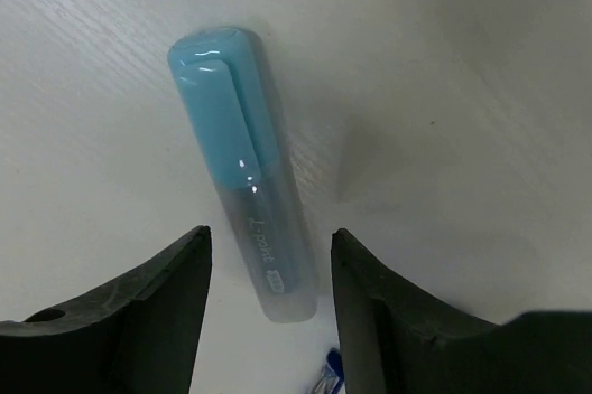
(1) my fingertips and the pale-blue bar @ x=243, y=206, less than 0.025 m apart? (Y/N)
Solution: Y
